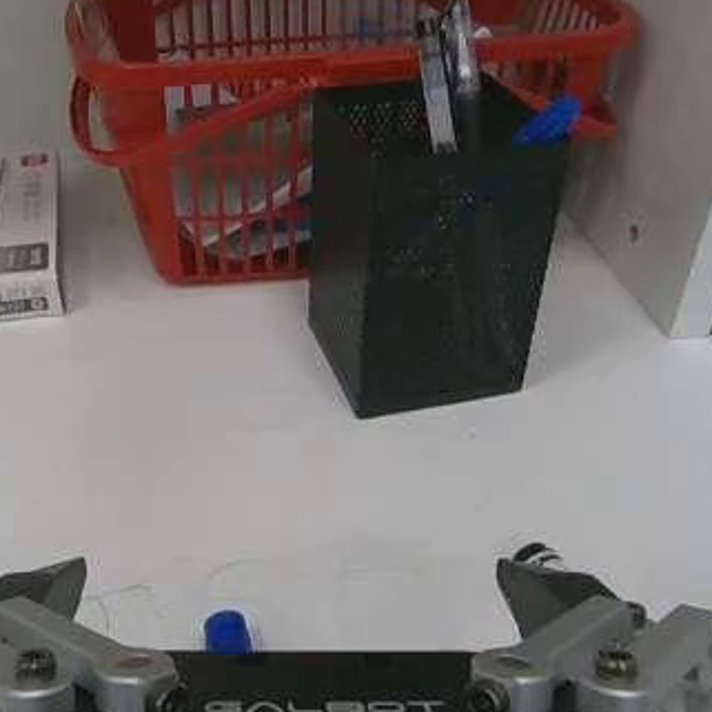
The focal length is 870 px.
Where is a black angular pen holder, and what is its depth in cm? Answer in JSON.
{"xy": [431, 242], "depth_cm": 30.3}
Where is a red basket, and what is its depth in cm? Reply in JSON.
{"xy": [278, 25], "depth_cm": 50.0}
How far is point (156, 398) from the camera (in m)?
0.360
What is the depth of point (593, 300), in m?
0.406
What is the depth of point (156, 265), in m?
0.422
